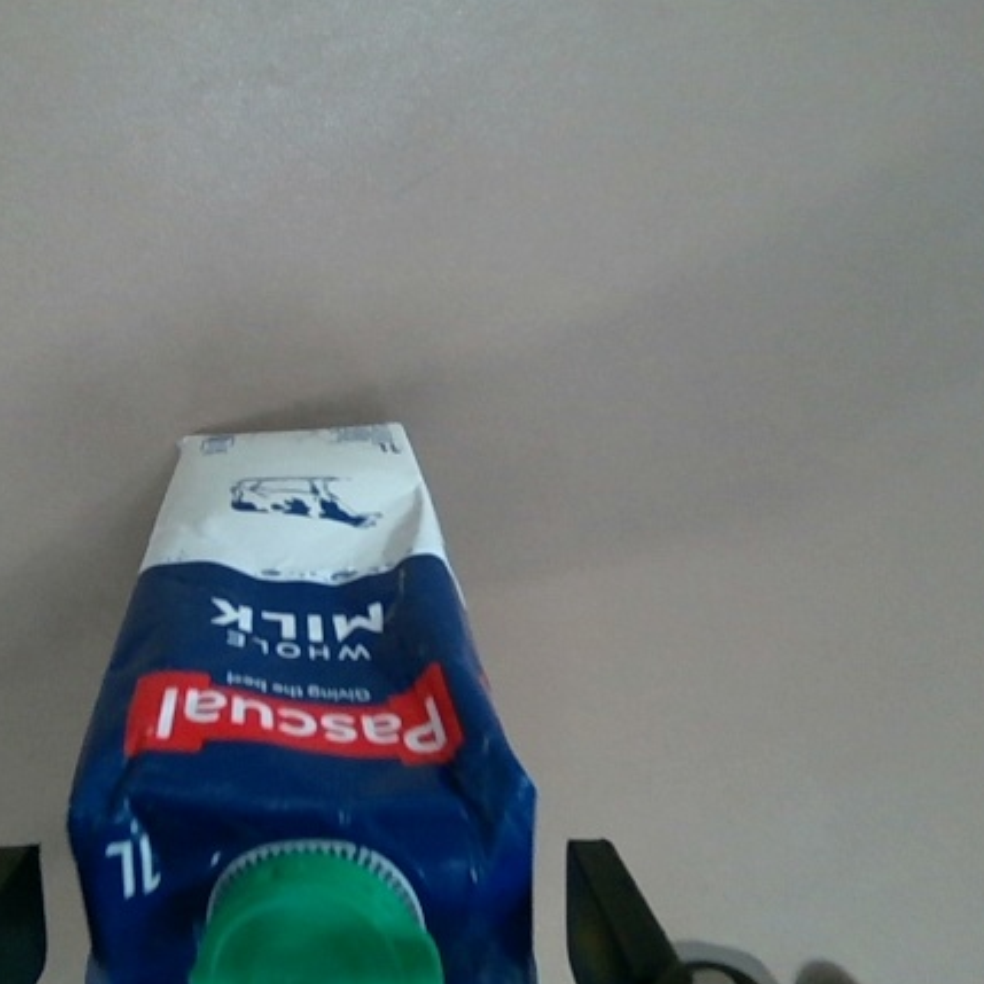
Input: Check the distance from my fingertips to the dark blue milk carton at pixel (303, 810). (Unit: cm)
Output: About 3.6 centimeters
